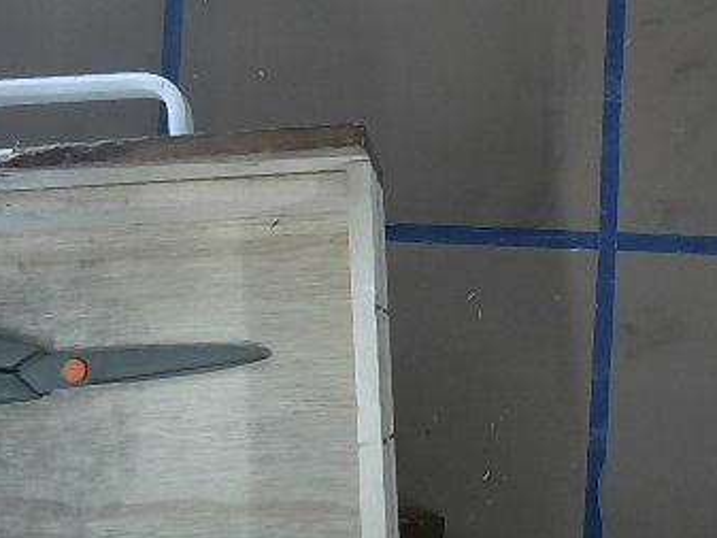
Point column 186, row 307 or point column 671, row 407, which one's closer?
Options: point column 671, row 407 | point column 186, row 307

point column 186, row 307

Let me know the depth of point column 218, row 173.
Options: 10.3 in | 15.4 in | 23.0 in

15.4 in

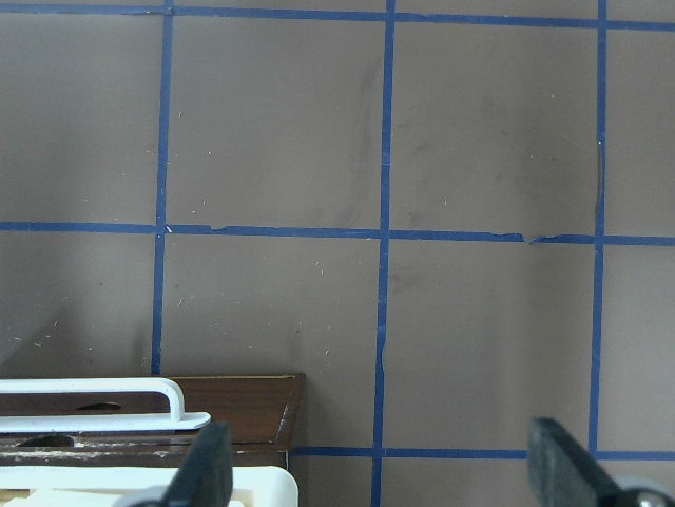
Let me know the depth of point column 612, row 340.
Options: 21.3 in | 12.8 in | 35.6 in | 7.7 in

21.3 in

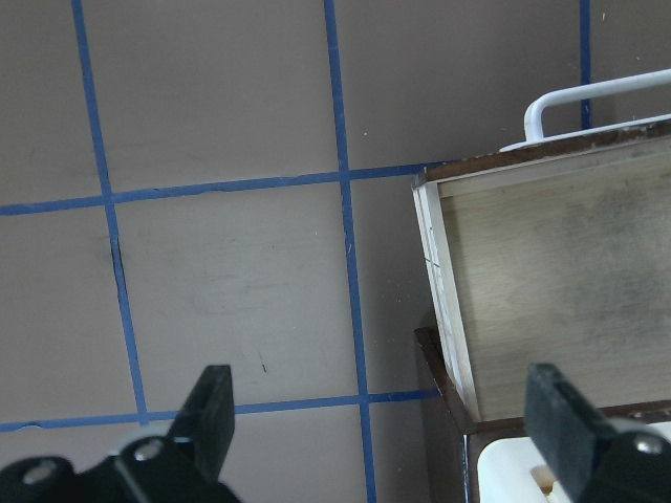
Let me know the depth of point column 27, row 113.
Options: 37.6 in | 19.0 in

19.0 in

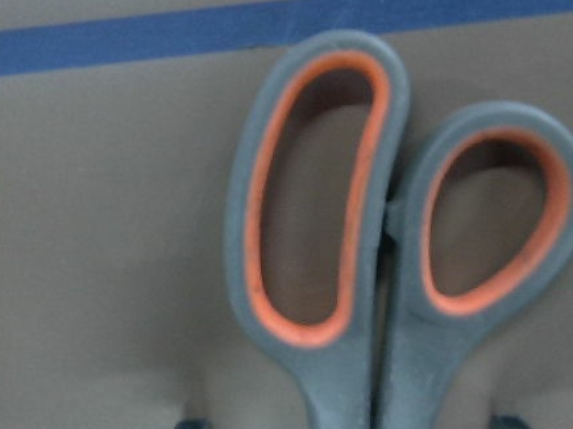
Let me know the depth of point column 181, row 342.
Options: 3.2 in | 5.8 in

5.8 in

